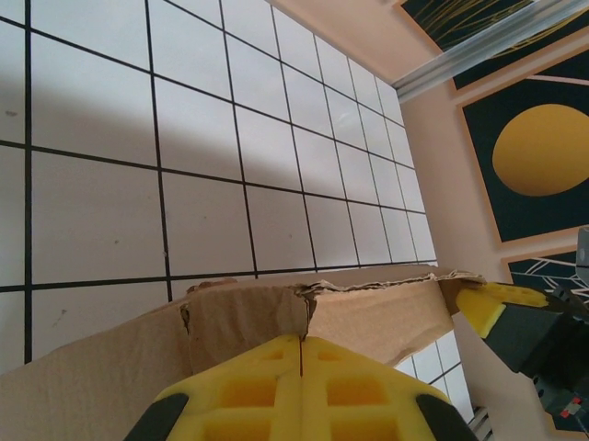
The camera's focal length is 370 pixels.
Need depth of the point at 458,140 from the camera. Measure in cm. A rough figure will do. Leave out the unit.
80
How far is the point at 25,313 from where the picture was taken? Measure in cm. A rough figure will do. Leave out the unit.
23
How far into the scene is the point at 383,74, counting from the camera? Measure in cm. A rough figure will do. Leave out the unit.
81
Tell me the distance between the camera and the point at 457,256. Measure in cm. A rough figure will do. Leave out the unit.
78
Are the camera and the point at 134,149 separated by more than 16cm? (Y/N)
Y
